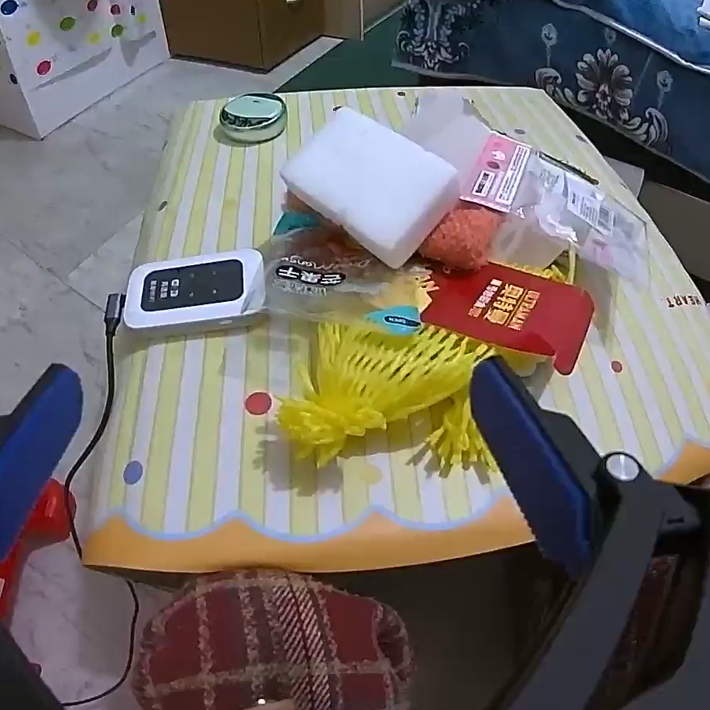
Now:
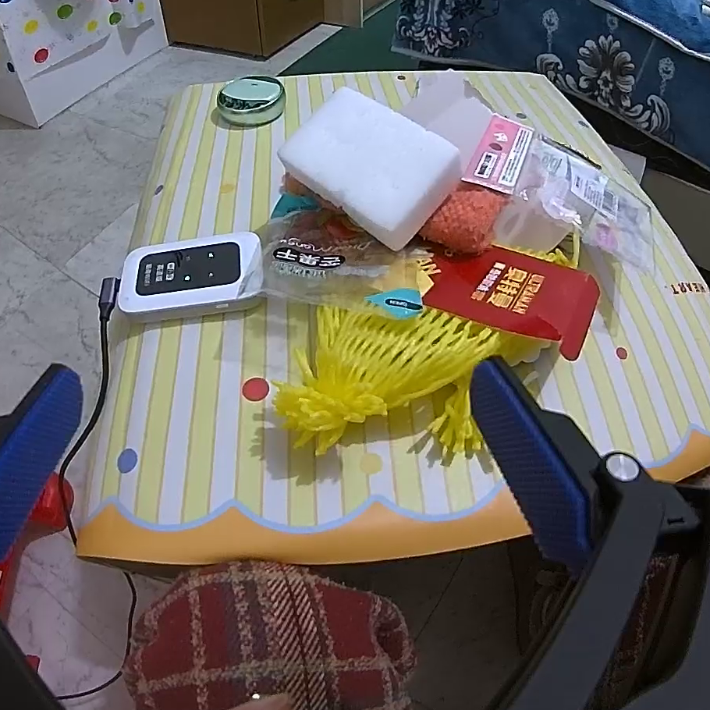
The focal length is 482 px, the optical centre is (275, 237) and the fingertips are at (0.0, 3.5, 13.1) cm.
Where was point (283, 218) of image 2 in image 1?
[285, 235]
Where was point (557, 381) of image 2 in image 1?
[552, 395]
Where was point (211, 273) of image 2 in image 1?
[215, 290]
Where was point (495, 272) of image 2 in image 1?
[492, 289]
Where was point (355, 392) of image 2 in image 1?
[355, 406]
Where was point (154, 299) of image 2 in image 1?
[158, 315]
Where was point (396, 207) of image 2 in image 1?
[395, 225]
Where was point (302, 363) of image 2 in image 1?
[304, 378]
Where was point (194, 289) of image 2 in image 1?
[198, 306]
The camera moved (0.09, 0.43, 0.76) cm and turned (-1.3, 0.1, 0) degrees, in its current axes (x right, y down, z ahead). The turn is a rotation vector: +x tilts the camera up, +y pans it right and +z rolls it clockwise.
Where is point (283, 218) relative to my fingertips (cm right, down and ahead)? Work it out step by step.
Match in image 1: (285, 235)
Lens distortion: small
Without the rotation = (285, 235) rotated by (1.3, -0.1, 0) degrees = (284, 224)
Parallax in y = 224 - 218 = 6 px, too small to triangulate
Depth by eye ≈ 33.8 cm
Right of the camera = (x - centre x) × depth / focal length = (283 - 275) × 33.8 / 482 = 0.6 cm
Down from the camera = (y - centre y) × depth / focal length = (218 - 237) × 33.8 / 482 = -1.3 cm
From the fingertips = (right, down, depth) - fingertips = (0.6, -1.3, 33.8) - (0.0, 3.5, 13.1) = (0.6, -4.8, 20.7) cm
Between the fingers? no
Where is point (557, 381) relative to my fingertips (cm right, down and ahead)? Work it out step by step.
Match in image 1: (552, 395)
Lens distortion: too large to triangulate
Depth by eye ≈ 24.4 cm
Right of the camera ≈ 16.9 cm
Down from the camera ≈ 8.7 cm
From the fingertips = (right, down, depth) - fingertips = (16.9, 8.7, 24.4) - (0.0, 3.5, 13.1) = (16.9, 5.2, 11.3) cm
Between the fingers? no
